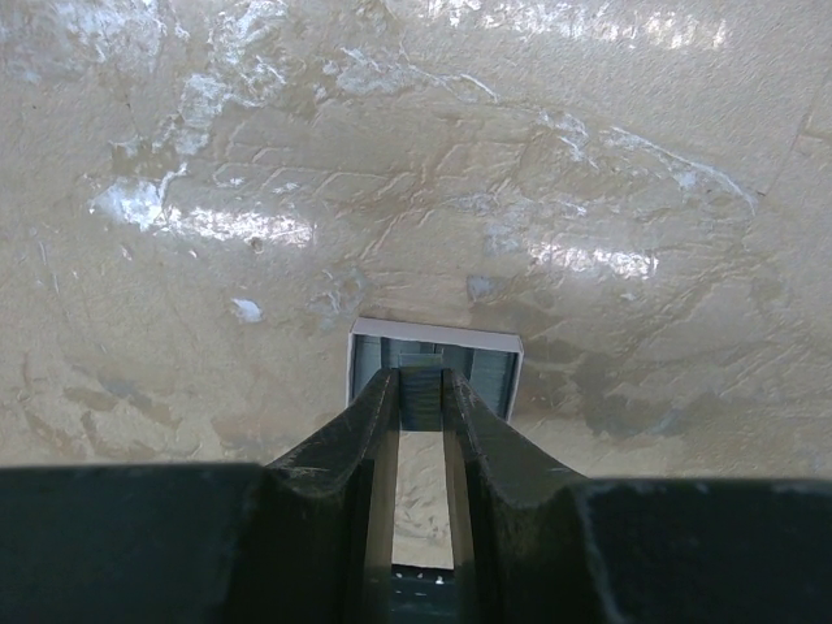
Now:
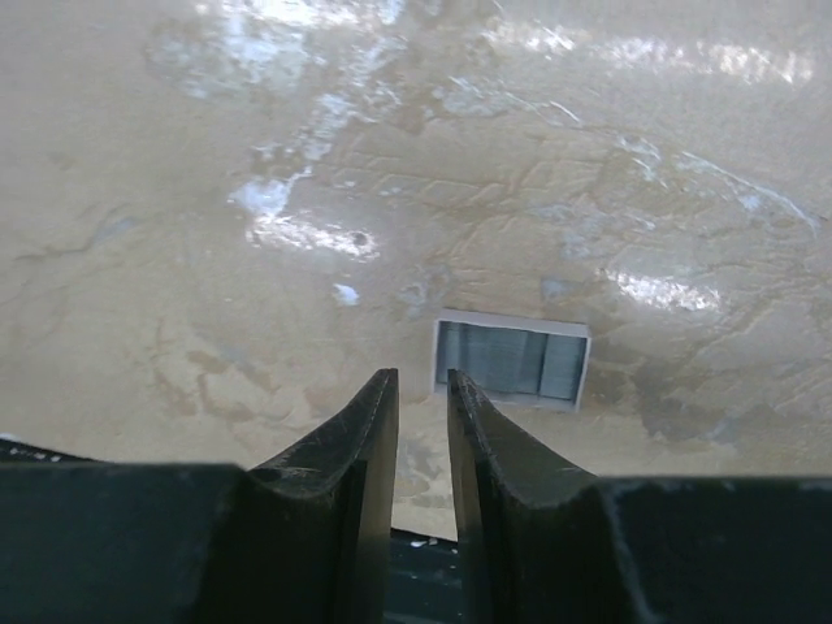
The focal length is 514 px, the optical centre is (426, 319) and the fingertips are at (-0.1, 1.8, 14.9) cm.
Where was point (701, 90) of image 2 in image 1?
[627, 55]
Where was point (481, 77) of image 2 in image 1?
[378, 47]
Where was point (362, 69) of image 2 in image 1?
[234, 42]
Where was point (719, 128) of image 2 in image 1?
[648, 98]
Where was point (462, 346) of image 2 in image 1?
[382, 360]
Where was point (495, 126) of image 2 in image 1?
[400, 106]
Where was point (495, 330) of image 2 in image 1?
[416, 343]
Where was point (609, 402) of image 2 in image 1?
[550, 405]
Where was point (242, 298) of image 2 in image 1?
[123, 322]
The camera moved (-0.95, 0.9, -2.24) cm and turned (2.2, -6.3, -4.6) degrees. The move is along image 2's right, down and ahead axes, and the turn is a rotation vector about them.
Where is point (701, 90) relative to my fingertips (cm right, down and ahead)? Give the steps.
In image 1: (627, 55)
Lens distortion: small, but the point shifts too little to triangulate reliably
Estimated depth ≈ 15.3 cm
Right of the camera = (x − centre x) × depth ÷ focal length = (701 − 426) × 15.3 ÷ 514 = 8.2 cm
Down from the camera = (y − centre y) × depth ÷ focal length = (90 − 319) × 15.3 ÷ 514 = -6.8 cm
From the fingertips = (right, down, depth) − fingertips = (8.2, -6.8, 15.3) − (-0.1, 1.8, 14.9) = (8.3, -8.6, 0.4) cm
Would closing now pinch that exact spot? no
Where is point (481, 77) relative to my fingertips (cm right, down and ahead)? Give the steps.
In image 1: (378, 47)
Lens distortion: small
Without the rotation = (378, 47) rotated by (-2.2, 6.3, 4.6) degrees = (456, 72)
Parallax in x = 456 − 481 = -25 px
Pixels from centre = 456 − 426 = 30 px
Depth = (focal length × move right − pixels from centre × move ahead) ÷ parallax = (514 × (-0.95) − 30 × (-2.24)) ÷ (-25) = (-488.3 − (-67.2)) ÷ (-25) = -421.1 ÷ (-25) = 16.8 cm
Right of the camera = (x − centre x) × depth ÷ focal length = (481 − 426) × 16.8 ÷ 514 = 1.8 cm
Down from the camera = (y − centre y) × depth ÷ focal length = (77 − 319) × 16.8 ÷ 514 = -7.9 cm
From the fingertips = (right, down, depth) − fingertips = (1.8, -7.9, 16.8) − (-0.1, 1.8, 14.9) = (1.9, -9.7, 1.9) cm
Would closing now pinch that exact spot? no
